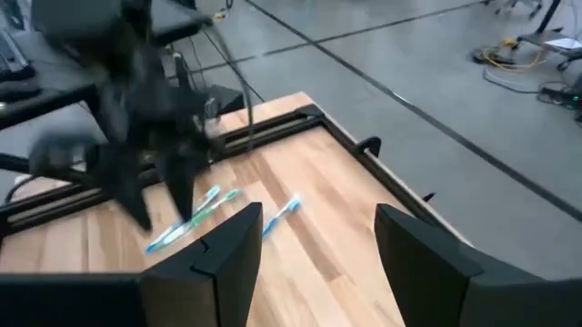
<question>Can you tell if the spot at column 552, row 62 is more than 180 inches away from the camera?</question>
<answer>No</answer>
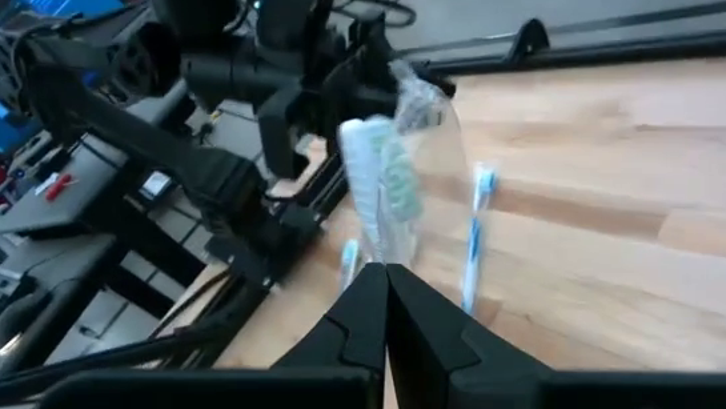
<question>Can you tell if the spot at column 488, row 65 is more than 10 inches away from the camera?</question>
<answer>Yes</answer>
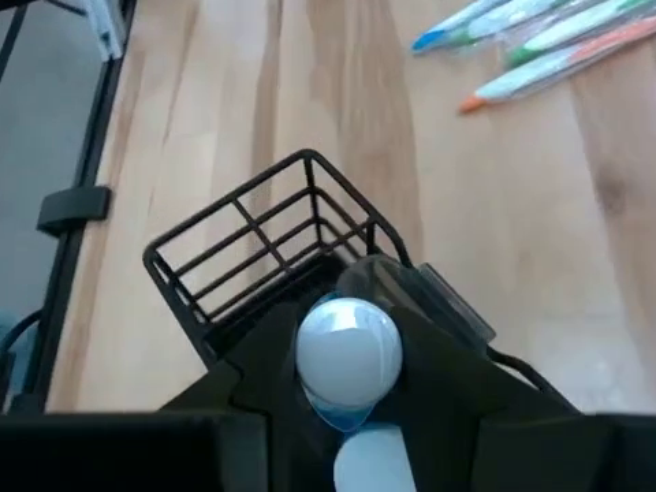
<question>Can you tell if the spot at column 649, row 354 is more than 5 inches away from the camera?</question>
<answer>Yes</answer>
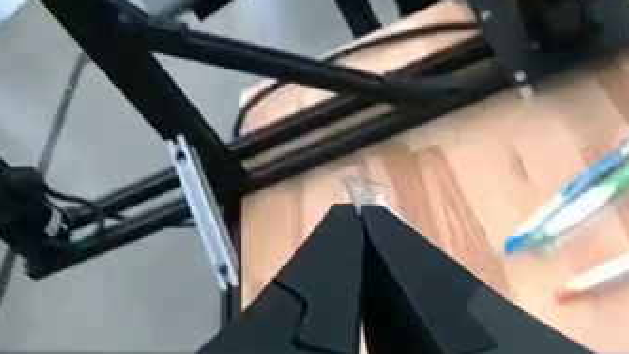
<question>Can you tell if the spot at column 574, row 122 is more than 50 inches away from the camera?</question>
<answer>No</answer>
